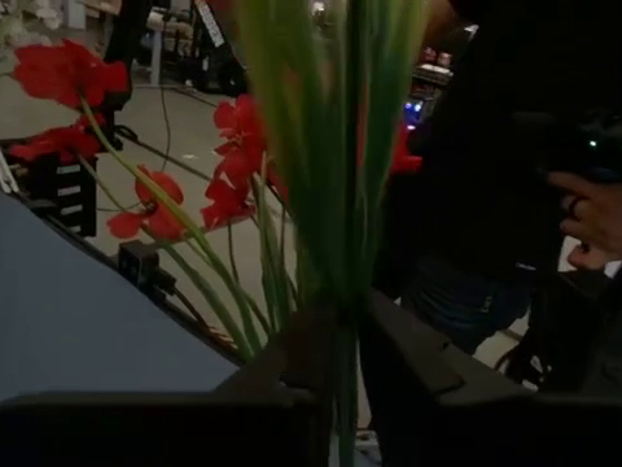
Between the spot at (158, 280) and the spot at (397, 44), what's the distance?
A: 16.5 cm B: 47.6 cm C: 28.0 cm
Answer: B
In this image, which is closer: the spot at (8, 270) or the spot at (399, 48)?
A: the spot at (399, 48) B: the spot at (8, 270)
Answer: A
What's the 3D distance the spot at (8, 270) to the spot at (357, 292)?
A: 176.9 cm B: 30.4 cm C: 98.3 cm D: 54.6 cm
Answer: D
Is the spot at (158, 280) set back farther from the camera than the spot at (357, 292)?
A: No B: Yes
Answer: B
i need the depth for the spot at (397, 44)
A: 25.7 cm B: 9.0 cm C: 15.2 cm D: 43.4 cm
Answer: B
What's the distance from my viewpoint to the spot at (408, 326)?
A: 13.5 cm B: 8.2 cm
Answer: B
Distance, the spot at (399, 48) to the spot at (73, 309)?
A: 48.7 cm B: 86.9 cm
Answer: A
